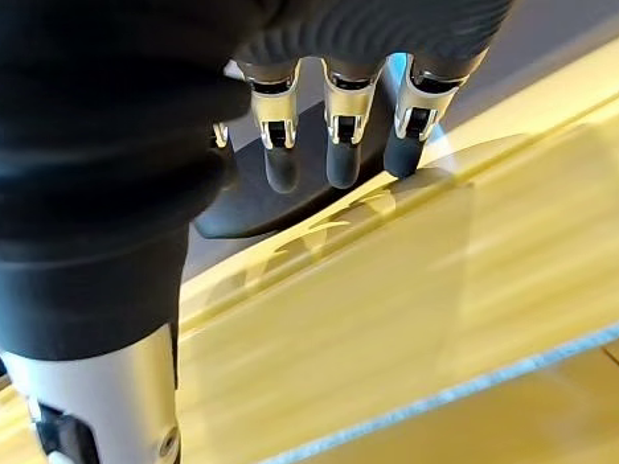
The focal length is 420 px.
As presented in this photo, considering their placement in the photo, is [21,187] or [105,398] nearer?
[21,187]

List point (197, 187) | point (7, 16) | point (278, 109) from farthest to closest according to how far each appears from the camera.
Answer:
point (278, 109) → point (197, 187) → point (7, 16)

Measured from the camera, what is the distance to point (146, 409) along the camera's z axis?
87 mm

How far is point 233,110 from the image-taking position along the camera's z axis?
0.214ft

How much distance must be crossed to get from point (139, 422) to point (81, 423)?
11 mm

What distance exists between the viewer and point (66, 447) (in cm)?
8.4

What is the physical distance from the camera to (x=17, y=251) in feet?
0.19

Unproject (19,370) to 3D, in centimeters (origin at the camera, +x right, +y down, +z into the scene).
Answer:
(-5.1, 2.5, 7.5)

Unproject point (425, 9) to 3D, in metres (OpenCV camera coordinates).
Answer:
(0.021, -0.040, 0.078)

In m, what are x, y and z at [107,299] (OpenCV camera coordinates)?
(-0.033, 0.011, 0.068)

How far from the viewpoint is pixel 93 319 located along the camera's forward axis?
7.0 cm

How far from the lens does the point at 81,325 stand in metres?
0.07

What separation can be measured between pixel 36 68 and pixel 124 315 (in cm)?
4.1

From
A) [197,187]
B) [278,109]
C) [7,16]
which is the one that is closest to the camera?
[7,16]

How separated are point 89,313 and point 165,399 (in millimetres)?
32

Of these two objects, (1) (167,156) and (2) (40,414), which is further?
(2) (40,414)

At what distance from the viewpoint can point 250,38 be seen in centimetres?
6.6

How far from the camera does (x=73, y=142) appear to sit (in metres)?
0.05

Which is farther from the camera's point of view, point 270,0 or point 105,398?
point 105,398

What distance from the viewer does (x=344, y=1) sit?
0.242 ft

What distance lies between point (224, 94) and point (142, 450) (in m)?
0.08
